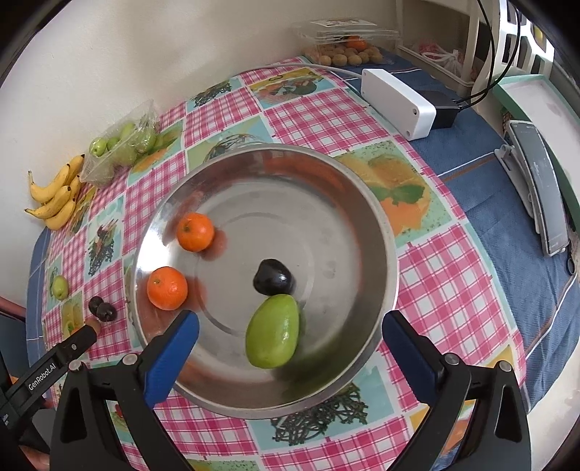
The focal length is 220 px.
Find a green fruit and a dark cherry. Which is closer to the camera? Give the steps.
Green fruit: at (274, 330), depth ≈ 13.9 cm
Dark cherry: at (273, 277), depth ≈ 16.3 cm
Comparison: 13.9 < 16.3
Closer to the camera: green fruit
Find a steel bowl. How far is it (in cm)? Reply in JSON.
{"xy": [363, 203], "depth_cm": 16.2}
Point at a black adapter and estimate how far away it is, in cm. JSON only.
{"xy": [440, 107], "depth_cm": 17.7}
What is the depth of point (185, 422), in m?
0.151
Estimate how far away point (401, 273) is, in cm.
16.4
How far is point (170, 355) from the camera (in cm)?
7.4
